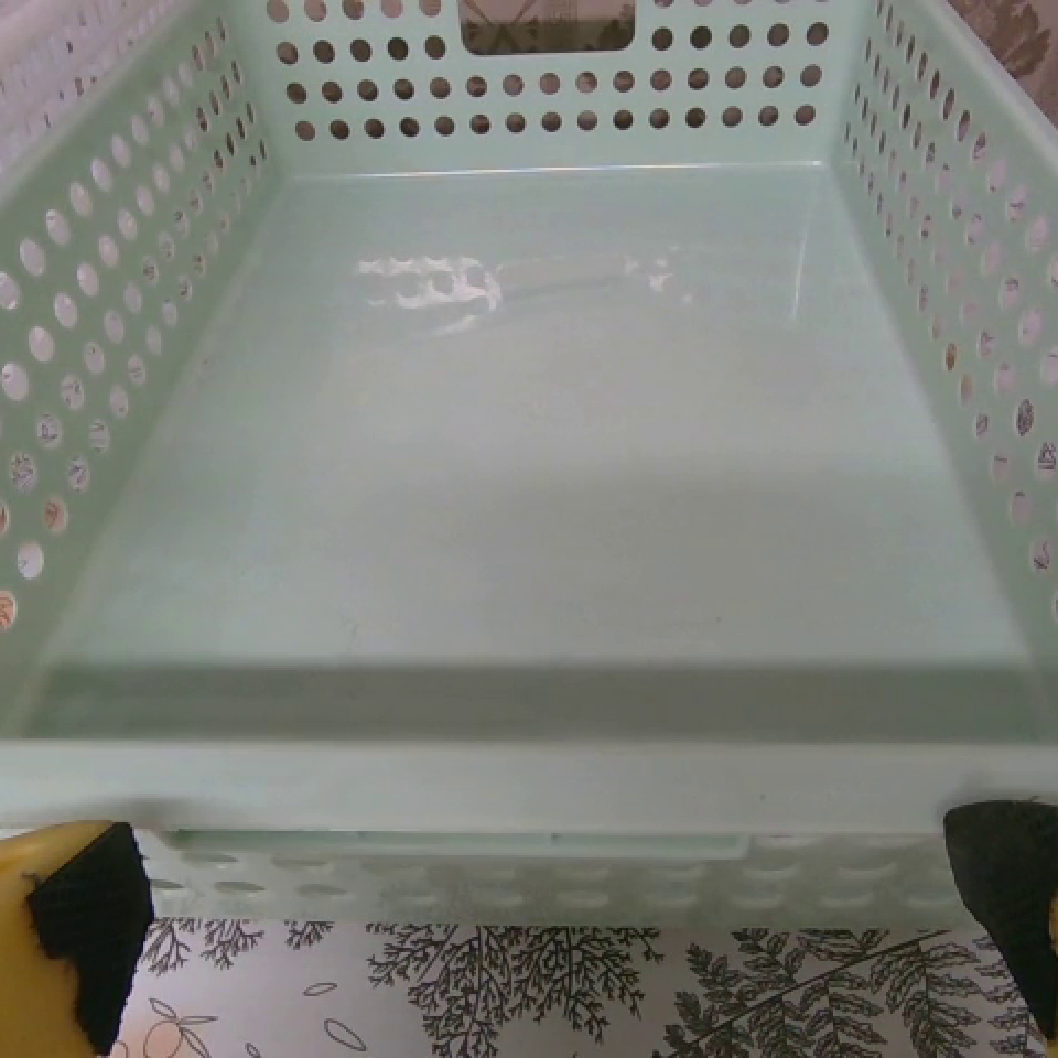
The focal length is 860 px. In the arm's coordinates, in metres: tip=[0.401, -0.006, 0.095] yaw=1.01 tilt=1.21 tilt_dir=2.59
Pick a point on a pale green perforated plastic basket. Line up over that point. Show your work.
Pale green perforated plastic basket: at (433, 479)
Spot straight below the gripper: (566, 857)
Error right in the picture ~ -0.037 m
Error up in the picture ~ 0.144 m
Picture right, in the arm's axes = (cos(yaw), sin(yaw)) = (cos(1.01), sin(1.01)) = (0.532, 0.847)
Picture up, in the arm's axes = (-sin(yaw), cos(yaw)) = (-0.847, 0.532)
Move = error right * picture right + error up * picture up = -0.037 * (0.532, 0.847) + 0.144 * (-0.847, 0.532) = (-0.142, 0.045) m
New position = tip + move = (0.401, -0.006) + (-0.142, 0.045) = (0.259, 0.039) m
Distance to move = sqrt((-0.142)**2 + 0.045**2) = 0.149 m
Lined up already (within 0.02 m)? 0.149 >= 0.02, so no
